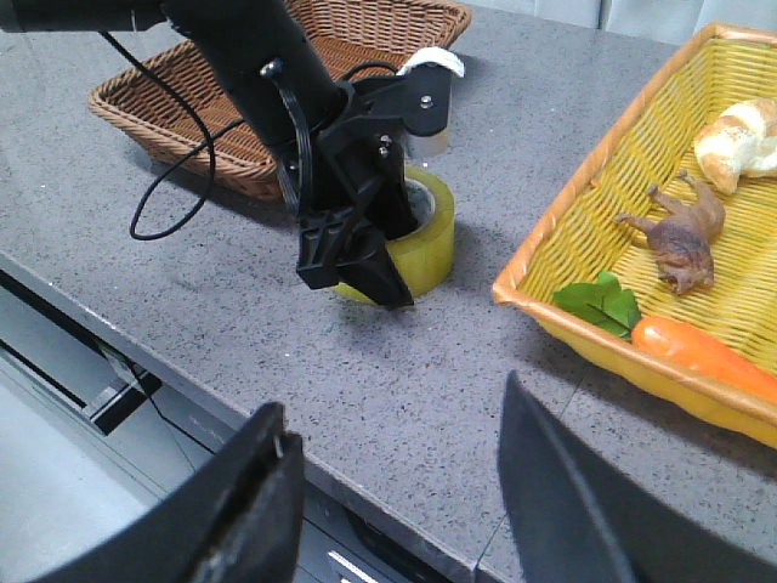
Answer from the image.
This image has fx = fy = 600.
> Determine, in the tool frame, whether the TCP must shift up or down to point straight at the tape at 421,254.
Down
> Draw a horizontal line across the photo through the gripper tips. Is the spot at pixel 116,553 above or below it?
Below
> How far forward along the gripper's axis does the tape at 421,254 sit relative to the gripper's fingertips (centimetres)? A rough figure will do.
30 centimetres
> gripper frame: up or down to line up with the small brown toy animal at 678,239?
Down
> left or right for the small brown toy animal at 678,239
Right
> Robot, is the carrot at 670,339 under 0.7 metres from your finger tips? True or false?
True
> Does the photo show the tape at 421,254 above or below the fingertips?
Above
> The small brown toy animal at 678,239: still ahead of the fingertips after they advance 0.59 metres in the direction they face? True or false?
False
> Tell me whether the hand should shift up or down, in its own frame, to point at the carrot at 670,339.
Down
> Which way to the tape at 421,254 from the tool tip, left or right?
Right
